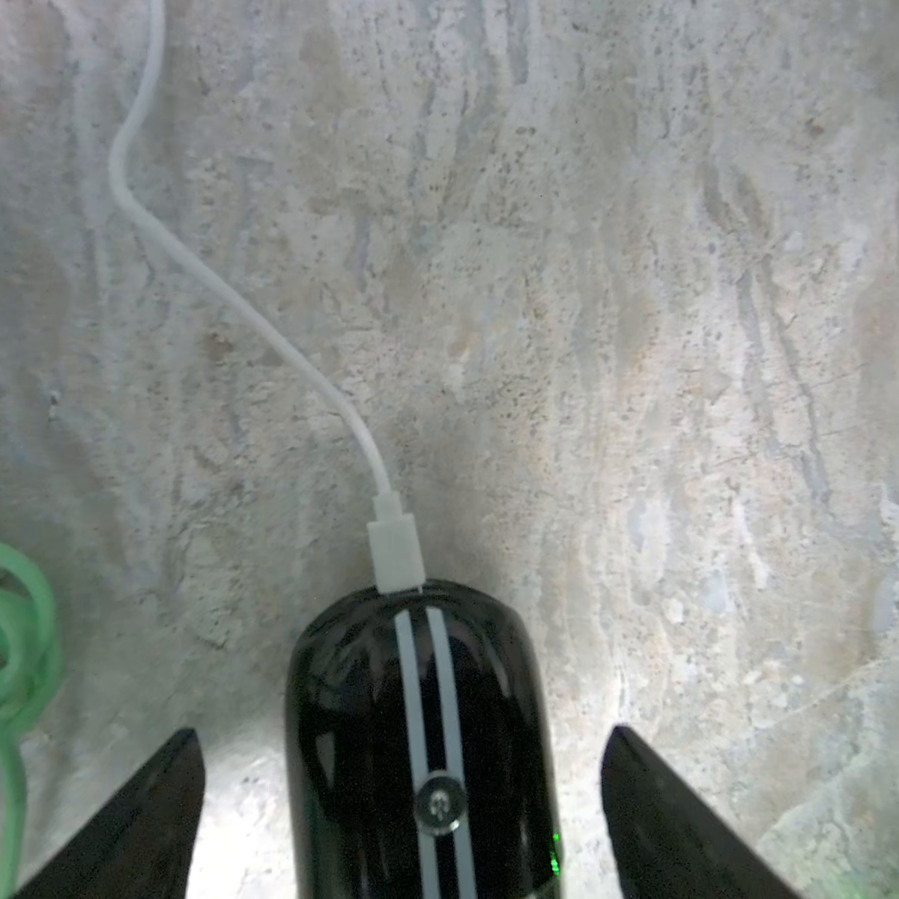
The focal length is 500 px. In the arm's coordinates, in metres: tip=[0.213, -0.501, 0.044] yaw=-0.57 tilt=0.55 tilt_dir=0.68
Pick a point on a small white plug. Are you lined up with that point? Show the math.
Small white plug: at (399, 569)
Spot straight below the gripper: (403, 743)
Error right in the picture ~ 0.004 m
Error up in the picture ~ 0.027 m
Picture right, in the arm's axes = (cos(yaw), sin(yaw)) = (cos(-0.57), sin(-0.57)) = (0.842, -0.540)
Picture up, in the arm's axes = (-sin(yaw), cos(yaw)) = (0.540, 0.842)
Move = error right * picture right + error up * picture up = 0.004 * (0.842, -0.540) + 0.027 * (0.540, 0.842) = (0.018, 0.021) m
Goal = tip + move = (0.213, -0.501) + (0.018, 0.021) = (0.231, -0.480) m
Length of the move = sqrt(0.018**2 + 0.021**2) = 0.028 m
Lined up (within 0.02 m)? 0.028 >= 0.02, so no
